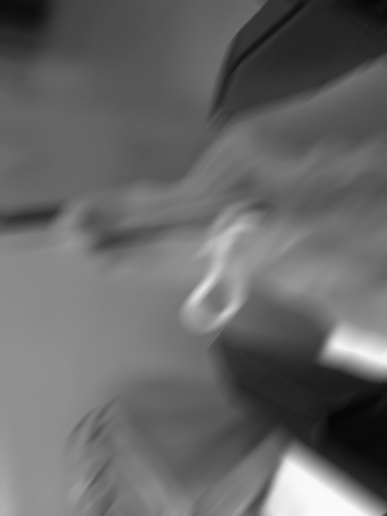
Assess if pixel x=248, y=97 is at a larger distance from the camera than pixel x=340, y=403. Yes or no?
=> Yes
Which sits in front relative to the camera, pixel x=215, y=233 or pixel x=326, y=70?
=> Pixel x=326, y=70
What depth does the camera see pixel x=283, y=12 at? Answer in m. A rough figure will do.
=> About 0.06 m
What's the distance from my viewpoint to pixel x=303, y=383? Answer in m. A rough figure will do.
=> About 0.07 m
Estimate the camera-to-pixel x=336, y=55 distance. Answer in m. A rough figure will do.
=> About 0.07 m
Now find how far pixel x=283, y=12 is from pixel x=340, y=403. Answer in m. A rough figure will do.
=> About 0.08 m
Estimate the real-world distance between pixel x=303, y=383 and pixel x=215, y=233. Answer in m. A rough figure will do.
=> About 0.07 m
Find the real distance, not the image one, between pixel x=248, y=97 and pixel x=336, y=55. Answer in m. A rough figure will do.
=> About 0.03 m
